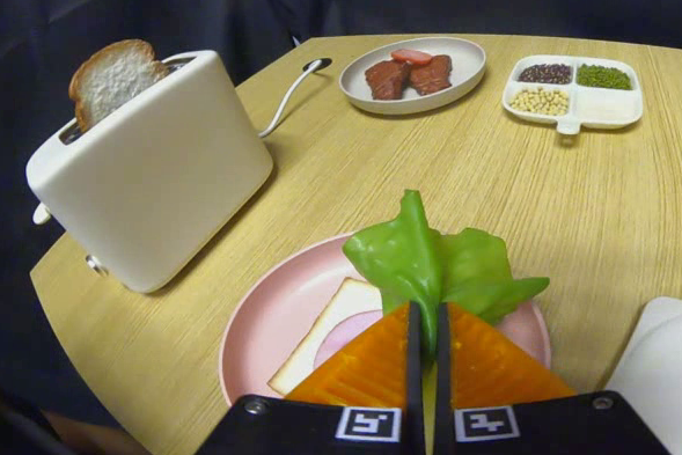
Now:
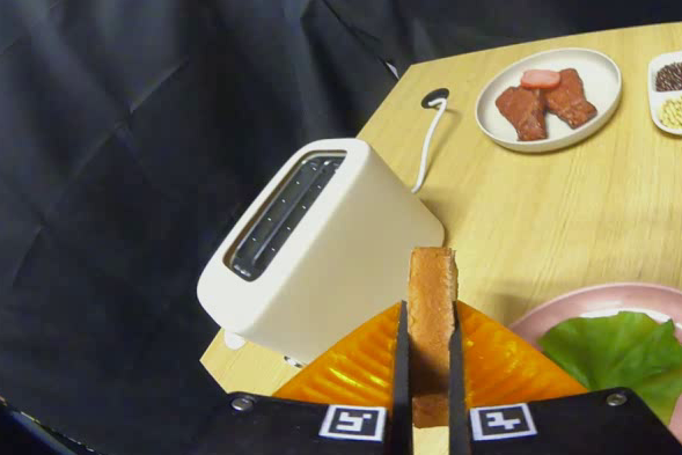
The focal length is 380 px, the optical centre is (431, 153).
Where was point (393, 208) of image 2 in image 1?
[223, 120]
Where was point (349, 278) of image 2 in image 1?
[155, 172]
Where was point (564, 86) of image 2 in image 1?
[432, 66]
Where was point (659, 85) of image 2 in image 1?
[522, 77]
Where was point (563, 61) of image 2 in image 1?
[441, 48]
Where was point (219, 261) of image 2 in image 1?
[56, 137]
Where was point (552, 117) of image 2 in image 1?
[410, 90]
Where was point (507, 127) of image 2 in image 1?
[365, 90]
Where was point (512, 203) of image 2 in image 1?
[342, 155]
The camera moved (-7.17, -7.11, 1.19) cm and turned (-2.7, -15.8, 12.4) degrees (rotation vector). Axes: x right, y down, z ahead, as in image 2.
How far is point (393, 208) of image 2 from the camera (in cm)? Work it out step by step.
Same point in image 1: (223, 120)
Lens distortion: too large to triangulate
Estimated depth ≈ 32.1 cm
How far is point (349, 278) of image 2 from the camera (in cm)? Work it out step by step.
Same point in image 1: (155, 172)
Lens distortion: too large to triangulate
Estimated depth ≈ 28.3 cm
